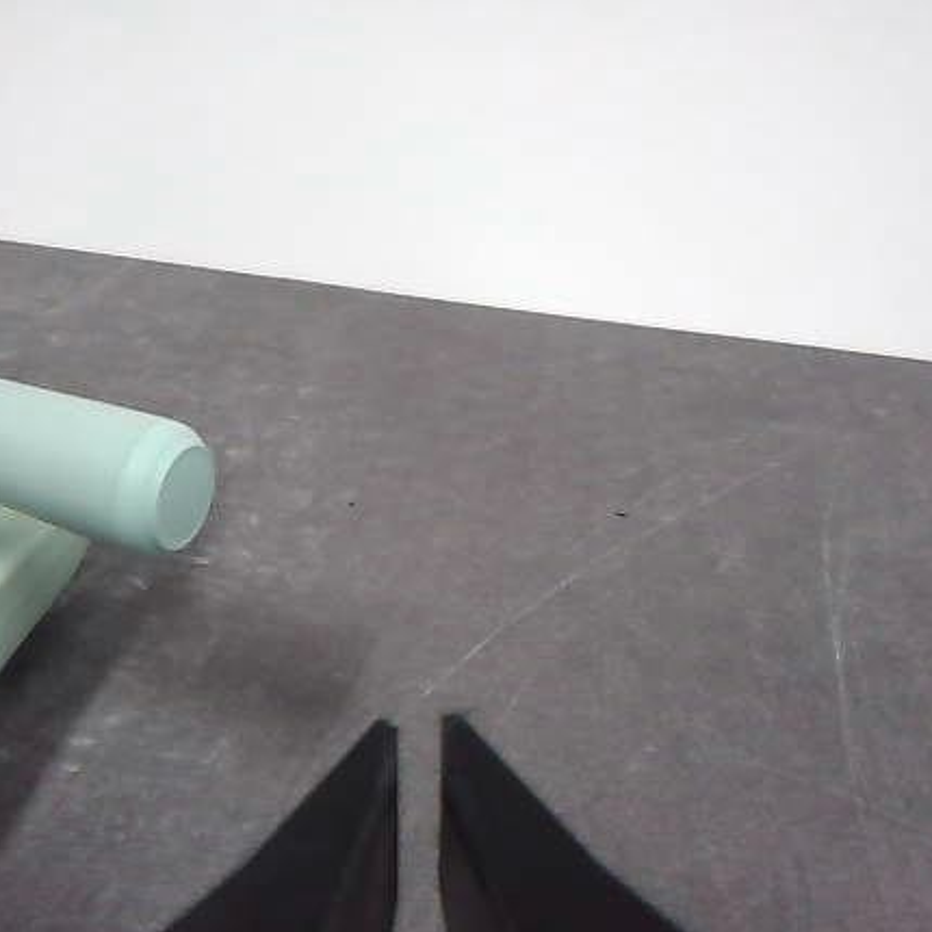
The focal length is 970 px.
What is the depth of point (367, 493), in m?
0.46
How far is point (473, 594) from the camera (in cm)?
39.3
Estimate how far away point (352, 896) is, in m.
0.08
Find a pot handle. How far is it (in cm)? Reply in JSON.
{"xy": [33, 449], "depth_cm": 21.6}
